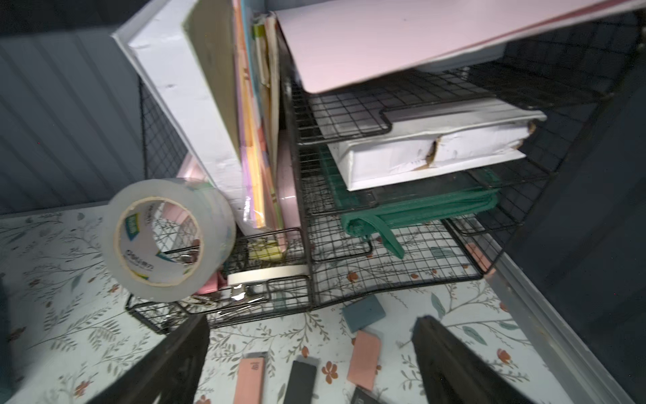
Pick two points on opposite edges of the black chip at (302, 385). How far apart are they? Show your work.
Real size ~ 2.5 cm
Opposite edges: (288, 381), (313, 388)
Size in pixels = sqrt((313 - 288)**2 + (388 - 381)**2) = 26 px
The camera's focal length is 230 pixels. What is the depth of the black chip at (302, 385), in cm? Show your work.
Distance from the camera = focal length * real size / size in pixels = 230 * 2.5 / 26 = 22.1 cm
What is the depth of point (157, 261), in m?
0.239
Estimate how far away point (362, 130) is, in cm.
14.7
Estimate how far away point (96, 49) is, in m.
0.342
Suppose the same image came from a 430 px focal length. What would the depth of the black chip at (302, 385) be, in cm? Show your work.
Distance from the camera = focal length * real size / size in pixels = 430 * 2.5 / 26 = 41.3 cm
